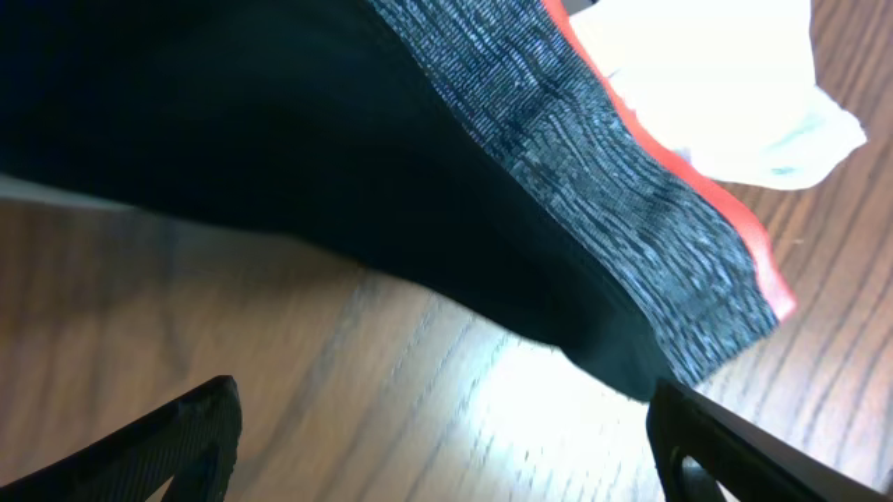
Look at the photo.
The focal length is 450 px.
[request] How should I move, left or right, to get my gripper in line with the white cloth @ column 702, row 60?
[reply] right
[request] In the wrist-mounted camera's picture, how far above or below the tool's aim does the white cloth appear (meters)?
[reply] up 0.067 m
[request] Looking down the gripper's axis, how far ahead of the tips is the white cloth (meters)?
[reply] 0.072 m
